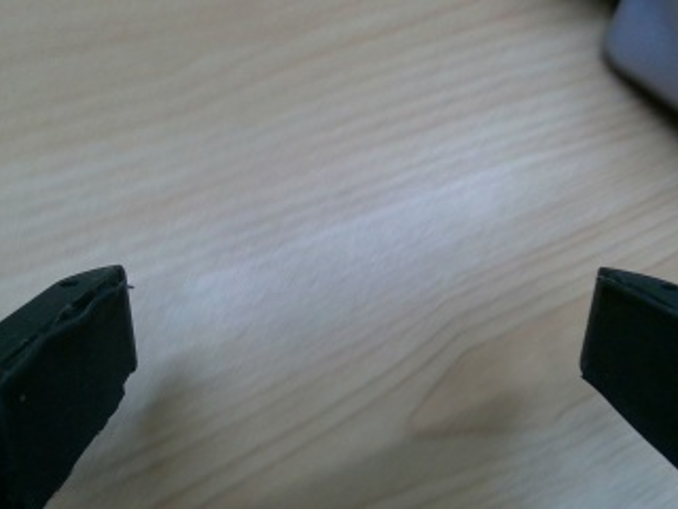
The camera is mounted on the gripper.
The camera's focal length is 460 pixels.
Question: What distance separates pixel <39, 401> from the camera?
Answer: approx. 6 centimetres

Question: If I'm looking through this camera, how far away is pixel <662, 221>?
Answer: approx. 14 centimetres

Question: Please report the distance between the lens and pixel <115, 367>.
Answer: approx. 8 centimetres

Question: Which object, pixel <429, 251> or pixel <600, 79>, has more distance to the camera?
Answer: pixel <600, 79>

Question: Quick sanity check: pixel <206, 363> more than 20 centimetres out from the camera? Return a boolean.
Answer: false

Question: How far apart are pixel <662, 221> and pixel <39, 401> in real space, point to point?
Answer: approx. 16 centimetres

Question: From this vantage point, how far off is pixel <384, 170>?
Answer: approx. 14 centimetres

